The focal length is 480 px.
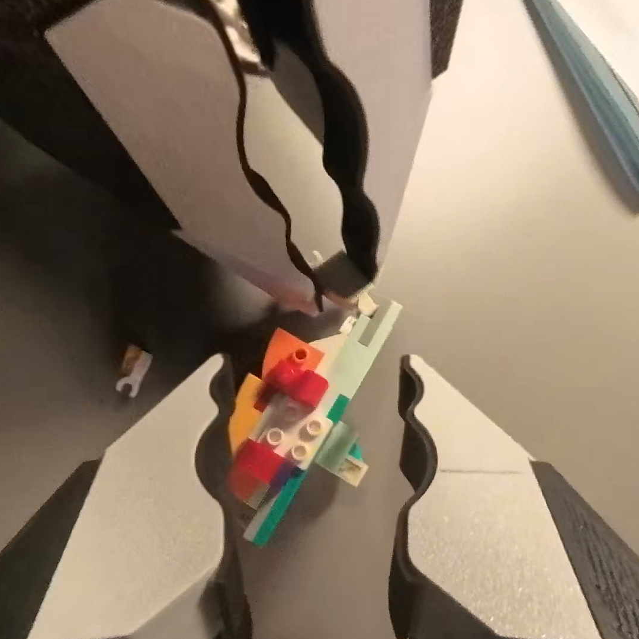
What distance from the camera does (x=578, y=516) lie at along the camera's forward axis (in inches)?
2.97

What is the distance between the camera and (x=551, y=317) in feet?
0.657

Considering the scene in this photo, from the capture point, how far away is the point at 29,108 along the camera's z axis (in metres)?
0.084

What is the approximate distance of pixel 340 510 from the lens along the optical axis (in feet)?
0.516

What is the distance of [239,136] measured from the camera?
105 millimetres

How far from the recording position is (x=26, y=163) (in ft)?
0.488

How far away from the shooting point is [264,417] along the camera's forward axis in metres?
0.131

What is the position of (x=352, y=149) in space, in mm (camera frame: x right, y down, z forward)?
(8, -37, 120)

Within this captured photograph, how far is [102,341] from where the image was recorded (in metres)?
0.145

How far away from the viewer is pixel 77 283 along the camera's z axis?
0.480ft
